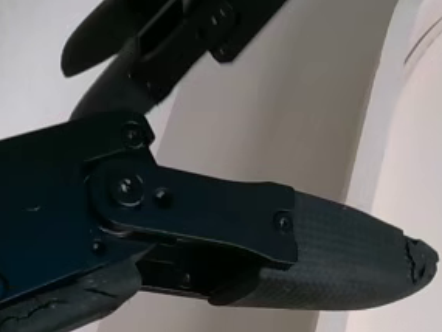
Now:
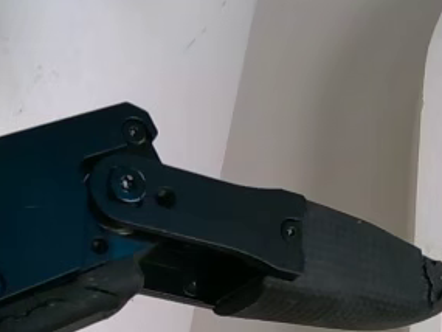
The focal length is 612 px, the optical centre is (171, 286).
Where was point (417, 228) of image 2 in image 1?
[350, 193]
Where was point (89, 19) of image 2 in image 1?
out of view
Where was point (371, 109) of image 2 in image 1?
[330, 61]
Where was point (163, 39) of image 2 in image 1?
out of view
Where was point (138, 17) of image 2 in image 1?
out of view
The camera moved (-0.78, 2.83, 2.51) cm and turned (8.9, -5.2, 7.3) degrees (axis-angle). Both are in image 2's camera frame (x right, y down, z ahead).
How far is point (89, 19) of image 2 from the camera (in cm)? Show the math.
In image 1: out of view, so can't triangulate
Estimated depth ≈ 38.1 cm
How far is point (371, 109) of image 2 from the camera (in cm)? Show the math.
In image 1: (330, 61)
Lens distortion: small
Corrected for the turn = (330, 61) rotated by (-8.9, 5.2, -7.3) degrees = (358, 138)
Disparity in y = 138 - 109 = 29 px
Pixels from centre = 138 - 286 = -148 px
Depth = (focal length × move down - pixels from centre × move ahead) / disparity = (612 × 2.83 - (-148) × 2.51) / 29 = (1731.96 - (-371.48)) / 29 = 2103.44 / 29 = 72.5 cm
